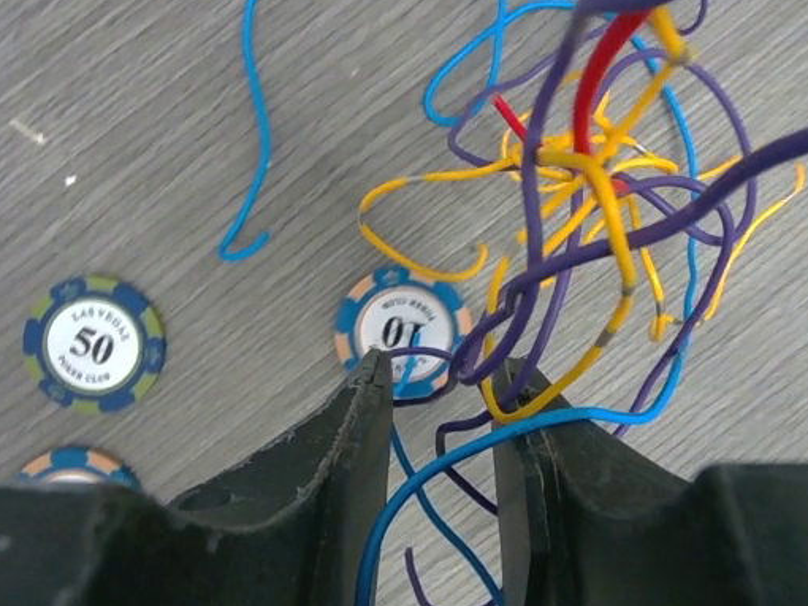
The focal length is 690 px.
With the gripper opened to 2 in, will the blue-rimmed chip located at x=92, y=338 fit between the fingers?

yes

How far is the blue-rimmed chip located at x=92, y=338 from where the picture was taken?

0.198 m

